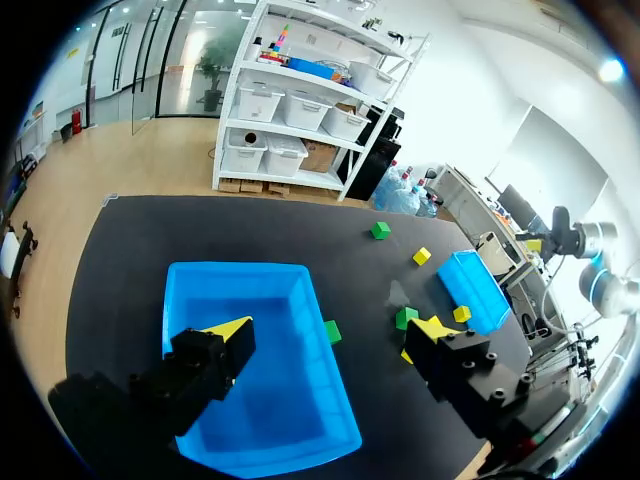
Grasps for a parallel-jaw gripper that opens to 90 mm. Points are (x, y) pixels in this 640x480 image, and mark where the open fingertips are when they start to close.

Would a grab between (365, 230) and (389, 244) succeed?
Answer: No

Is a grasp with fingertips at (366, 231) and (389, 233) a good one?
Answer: Yes

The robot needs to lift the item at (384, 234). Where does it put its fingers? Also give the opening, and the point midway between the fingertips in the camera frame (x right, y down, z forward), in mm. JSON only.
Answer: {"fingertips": [[367, 225], [390, 241]], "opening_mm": 68, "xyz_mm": [118, -26, 495]}

